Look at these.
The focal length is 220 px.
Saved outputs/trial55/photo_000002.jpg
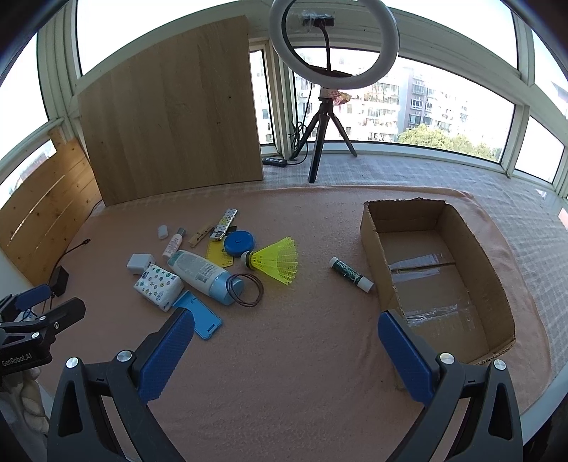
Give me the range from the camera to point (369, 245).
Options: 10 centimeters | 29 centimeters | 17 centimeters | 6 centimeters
29 centimeters
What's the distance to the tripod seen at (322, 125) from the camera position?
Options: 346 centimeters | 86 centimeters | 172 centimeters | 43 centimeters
43 centimeters
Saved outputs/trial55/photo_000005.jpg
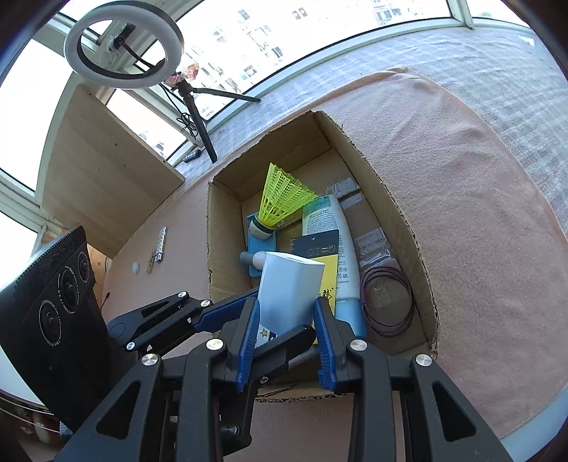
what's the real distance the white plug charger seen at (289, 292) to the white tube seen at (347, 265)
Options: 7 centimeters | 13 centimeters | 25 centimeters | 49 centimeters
7 centimeters
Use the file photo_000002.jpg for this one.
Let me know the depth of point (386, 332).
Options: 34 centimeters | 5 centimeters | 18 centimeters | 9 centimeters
9 centimeters
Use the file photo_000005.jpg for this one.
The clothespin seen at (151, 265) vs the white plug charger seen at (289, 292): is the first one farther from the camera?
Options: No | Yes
Yes
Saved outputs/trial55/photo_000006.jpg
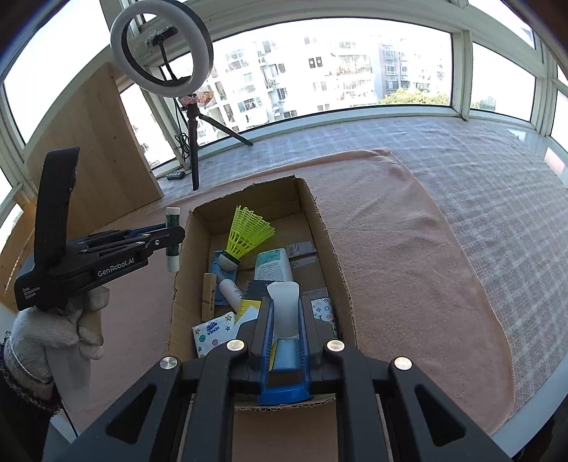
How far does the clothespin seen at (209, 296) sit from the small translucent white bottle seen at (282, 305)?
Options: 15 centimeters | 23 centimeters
15 centimeters
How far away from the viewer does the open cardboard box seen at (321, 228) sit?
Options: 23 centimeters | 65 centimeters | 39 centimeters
23 centimeters
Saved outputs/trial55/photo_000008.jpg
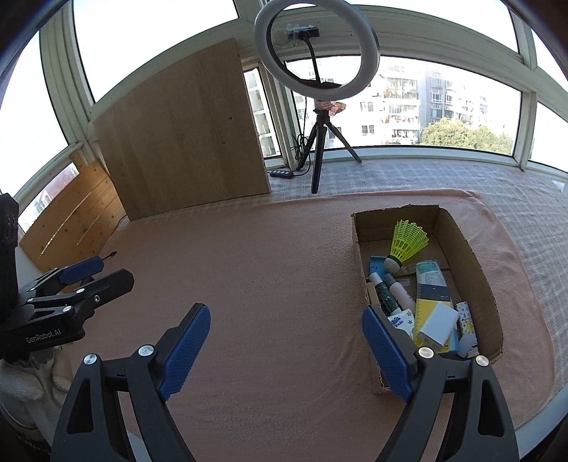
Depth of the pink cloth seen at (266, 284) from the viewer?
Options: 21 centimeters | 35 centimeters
35 centimeters
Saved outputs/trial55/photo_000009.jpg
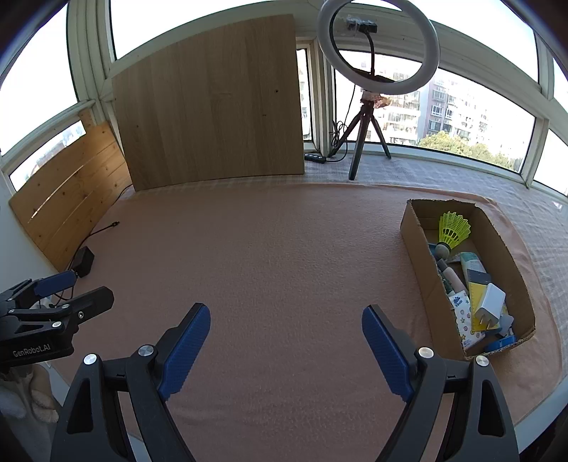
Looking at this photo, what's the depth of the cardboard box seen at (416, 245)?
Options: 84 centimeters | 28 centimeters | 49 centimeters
28 centimeters
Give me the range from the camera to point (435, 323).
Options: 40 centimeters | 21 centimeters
21 centimeters
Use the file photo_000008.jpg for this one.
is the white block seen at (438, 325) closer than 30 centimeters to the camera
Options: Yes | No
Yes
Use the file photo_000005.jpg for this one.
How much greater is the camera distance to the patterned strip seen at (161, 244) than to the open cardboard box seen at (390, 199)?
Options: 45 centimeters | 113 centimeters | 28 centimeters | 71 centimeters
28 centimeters
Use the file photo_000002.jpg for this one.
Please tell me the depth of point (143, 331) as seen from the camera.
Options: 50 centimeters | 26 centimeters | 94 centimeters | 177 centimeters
26 centimeters
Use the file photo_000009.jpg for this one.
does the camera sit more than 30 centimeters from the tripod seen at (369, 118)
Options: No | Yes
Yes
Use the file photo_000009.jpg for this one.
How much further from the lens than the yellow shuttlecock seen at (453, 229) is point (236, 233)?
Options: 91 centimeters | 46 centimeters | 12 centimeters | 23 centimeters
12 centimeters
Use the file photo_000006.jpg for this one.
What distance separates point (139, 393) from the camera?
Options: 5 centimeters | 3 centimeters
5 centimeters
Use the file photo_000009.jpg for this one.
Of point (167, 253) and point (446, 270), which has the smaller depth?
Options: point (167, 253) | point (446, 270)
point (446, 270)
